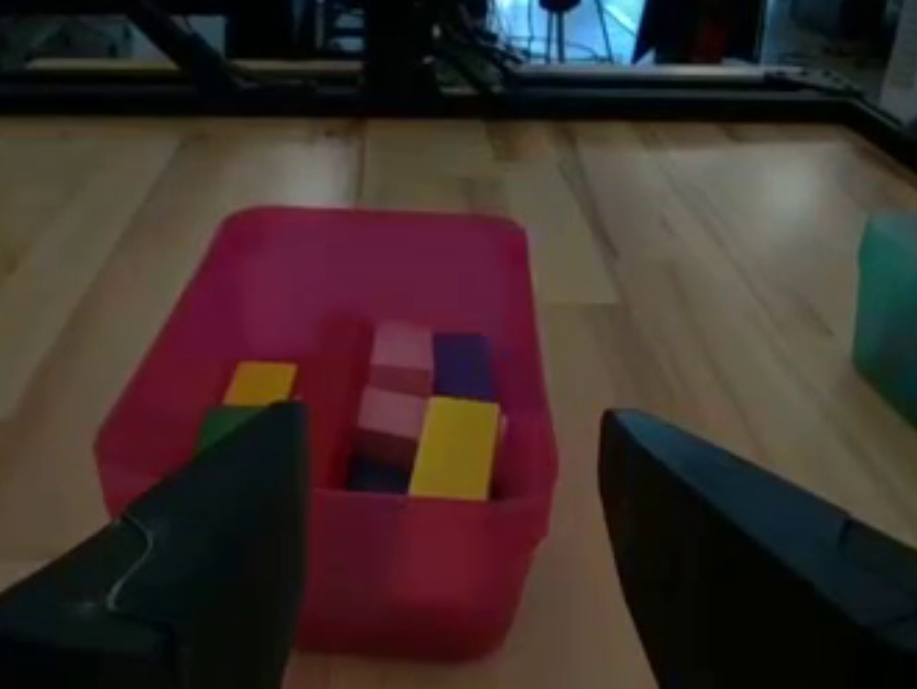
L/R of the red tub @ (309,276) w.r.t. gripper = Left.
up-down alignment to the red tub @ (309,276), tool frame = Down 8.0 cm.
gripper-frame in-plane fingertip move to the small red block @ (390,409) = Left 0.7 cm; down 9.7 cm.
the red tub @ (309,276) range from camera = 39.7 cm.
